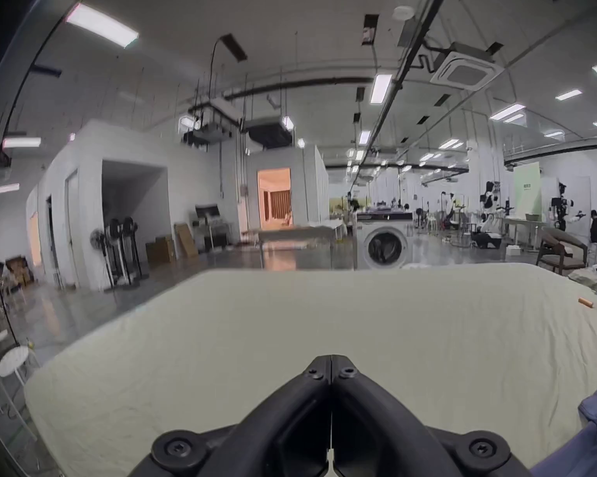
Q: Estimate, in the real 3D scene, the distance from the spot at 434,87 to the spot at 215,204. Roughly is fine. Use a full sentence.
A: Measured in 3D, the distance from the spot at 434,87 to the spot at 215,204 is 27 feet.
Q: Can you tell how far the spot at 215,204 is from the camera? Roughly is fine. Use a full sentence.
A: Looking through the camera, the spot at 215,204 is about 22 feet away.
Q: how much farther is the spot at 434,87 compared to the spot at 141,308
Roughly is fine. Use a full sentence.
A: The distance from the camera to the spot at 434,87 exceeds that to the spot at 141,308 by 16 feet.
Q: depth of the spot at 195,166
Roughly is fine. Use a full sentence.
A: The image puts the spot at 195,166 at a depth of 19 feet.
Q: How far is the spot at 222,169 from where the picture was taken? Roughly is fine. Use a full sentence.
A: From the viewpoint of this photo, the spot at 222,169 is 22 feet away.
